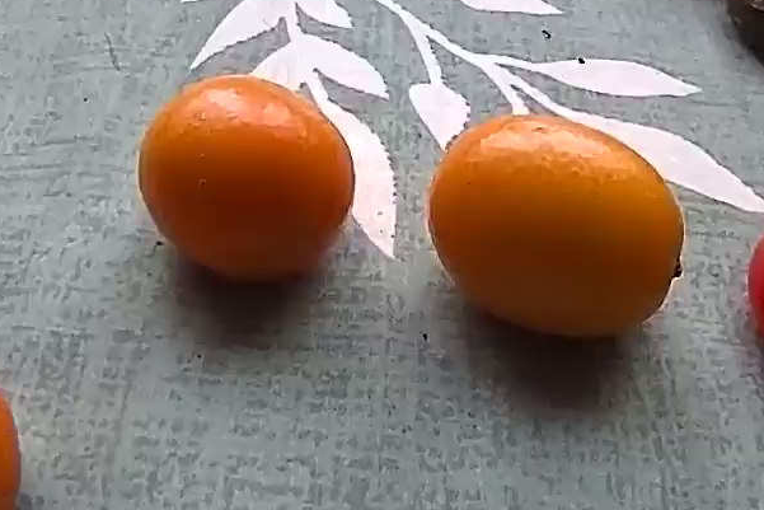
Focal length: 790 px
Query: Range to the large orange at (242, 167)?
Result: 0.126 metres
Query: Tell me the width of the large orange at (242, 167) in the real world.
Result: 0.038 metres
